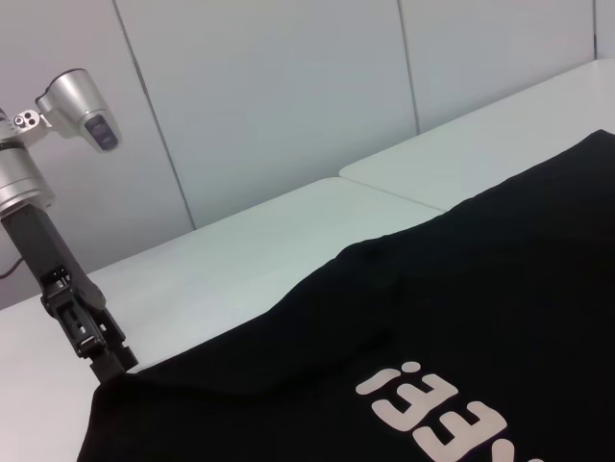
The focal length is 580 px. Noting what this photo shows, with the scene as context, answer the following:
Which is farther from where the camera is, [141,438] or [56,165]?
[56,165]

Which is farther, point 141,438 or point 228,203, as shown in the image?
point 228,203

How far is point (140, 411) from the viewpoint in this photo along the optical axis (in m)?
0.448

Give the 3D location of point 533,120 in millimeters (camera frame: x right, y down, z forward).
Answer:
(326, -164, 867)

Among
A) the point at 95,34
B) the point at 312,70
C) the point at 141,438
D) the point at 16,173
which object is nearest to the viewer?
the point at 141,438

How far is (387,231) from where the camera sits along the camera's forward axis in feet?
2.121

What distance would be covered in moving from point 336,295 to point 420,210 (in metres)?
0.194

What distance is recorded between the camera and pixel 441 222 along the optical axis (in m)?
0.631

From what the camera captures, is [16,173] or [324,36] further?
[324,36]

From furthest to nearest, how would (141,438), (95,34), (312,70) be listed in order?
(312,70) > (95,34) > (141,438)

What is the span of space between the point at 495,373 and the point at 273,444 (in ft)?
0.517

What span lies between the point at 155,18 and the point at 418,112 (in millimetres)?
433

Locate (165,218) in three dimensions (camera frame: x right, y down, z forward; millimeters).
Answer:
(-210, -19, 832)

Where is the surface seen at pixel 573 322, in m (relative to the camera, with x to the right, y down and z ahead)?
(0.191, 0.066, 0.431)

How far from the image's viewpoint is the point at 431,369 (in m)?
0.420

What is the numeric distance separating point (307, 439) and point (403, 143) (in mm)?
620

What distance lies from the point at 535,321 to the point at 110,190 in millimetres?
577

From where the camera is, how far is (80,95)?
1.715 ft

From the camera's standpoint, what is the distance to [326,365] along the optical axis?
1.474ft

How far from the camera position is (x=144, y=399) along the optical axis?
0.459 meters

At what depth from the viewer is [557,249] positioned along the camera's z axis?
52.7cm

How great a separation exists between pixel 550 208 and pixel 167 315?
0.406 meters

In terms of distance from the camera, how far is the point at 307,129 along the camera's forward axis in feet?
2.898
